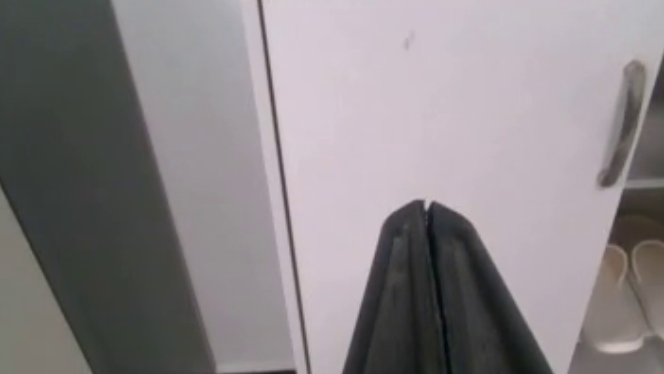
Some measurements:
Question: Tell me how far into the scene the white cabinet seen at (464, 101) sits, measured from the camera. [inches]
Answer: 15.0

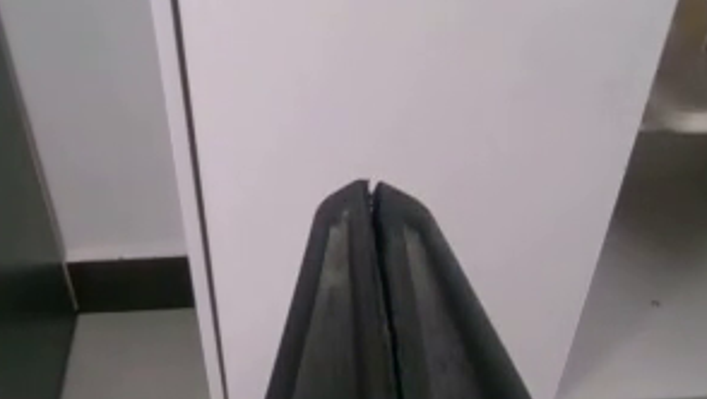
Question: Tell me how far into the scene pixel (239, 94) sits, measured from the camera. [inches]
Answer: 15.2

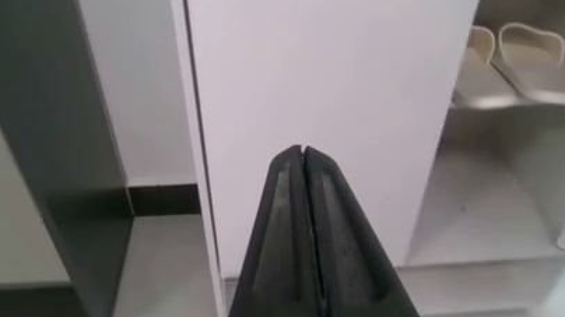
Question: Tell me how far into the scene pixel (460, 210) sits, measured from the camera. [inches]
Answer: 25.9

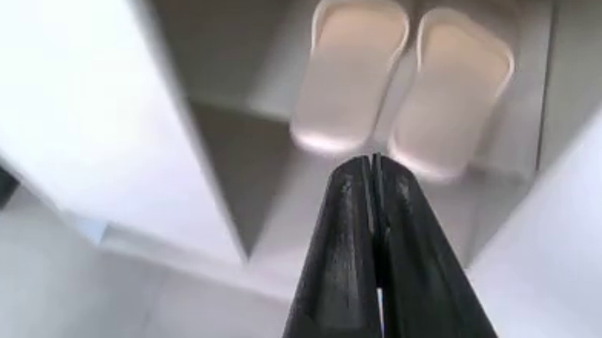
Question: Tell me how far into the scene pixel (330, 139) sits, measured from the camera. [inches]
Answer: 18.3

